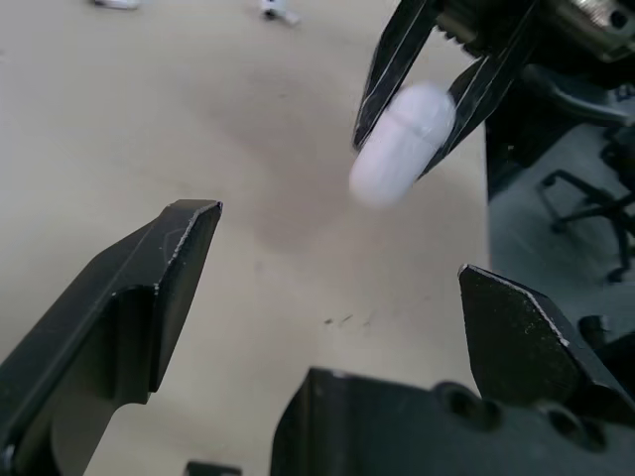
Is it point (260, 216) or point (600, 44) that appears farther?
point (260, 216)

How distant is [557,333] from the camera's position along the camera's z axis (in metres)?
0.072

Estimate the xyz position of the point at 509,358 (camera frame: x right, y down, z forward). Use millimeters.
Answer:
(39, 24, 78)

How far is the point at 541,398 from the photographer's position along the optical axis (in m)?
0.069

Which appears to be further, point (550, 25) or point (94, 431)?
point (550, 25)

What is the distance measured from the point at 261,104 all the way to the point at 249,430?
0.540 ft

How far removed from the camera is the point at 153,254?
6.7 cm

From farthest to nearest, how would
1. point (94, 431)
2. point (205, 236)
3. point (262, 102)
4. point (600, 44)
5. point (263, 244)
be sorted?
1. point (262, 102)
2. point (263, 244)
3. point (600, 44)
4. point (205, 236)
5. point (94, 431)

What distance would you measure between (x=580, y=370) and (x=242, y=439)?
0.285 ft

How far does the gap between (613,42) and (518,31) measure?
2.7cm

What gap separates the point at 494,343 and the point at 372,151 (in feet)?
0.229

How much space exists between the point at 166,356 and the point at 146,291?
0.65 inches

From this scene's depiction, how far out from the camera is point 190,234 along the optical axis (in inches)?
2.92

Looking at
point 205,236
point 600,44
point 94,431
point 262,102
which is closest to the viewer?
point 94,431

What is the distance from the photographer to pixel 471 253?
0.634ft

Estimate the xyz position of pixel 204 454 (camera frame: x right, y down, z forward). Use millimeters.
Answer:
(-29, 56, 100)

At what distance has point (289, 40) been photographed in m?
0.265

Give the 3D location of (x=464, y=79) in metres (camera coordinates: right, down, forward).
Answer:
(0.051, -0.055, 0.135)

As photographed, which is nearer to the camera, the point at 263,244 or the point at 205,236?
the point at 205,236

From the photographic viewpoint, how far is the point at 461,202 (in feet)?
0.707

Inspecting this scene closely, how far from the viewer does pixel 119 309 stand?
0.060 meters

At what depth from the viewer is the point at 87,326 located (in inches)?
2.16

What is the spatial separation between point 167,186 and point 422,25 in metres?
0.118
